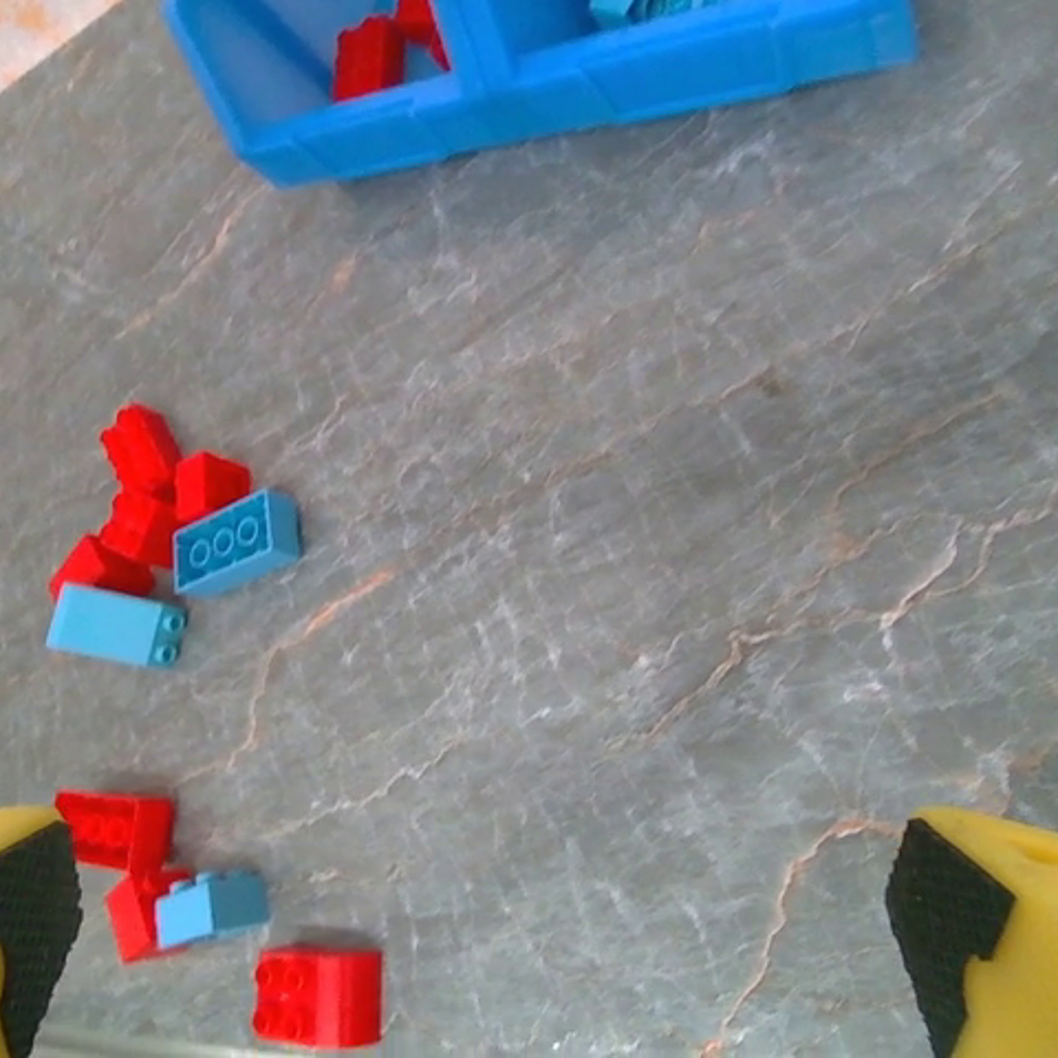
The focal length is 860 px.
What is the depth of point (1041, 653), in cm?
24.7
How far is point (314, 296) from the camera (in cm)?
45.4
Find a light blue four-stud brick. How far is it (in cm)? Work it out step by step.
Pixel: (217, 904)
Edges: (157, 917), (265, 894)
Size in pixels = sqrt((265 - 157)**2 + (917 - 894)**2) = 110 px
Real size ~ 4.4 cm
Distance = focal length * real size / size in pixels = 860 * 4.4 / 110 = 34.4 cm
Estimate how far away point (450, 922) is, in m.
0.32
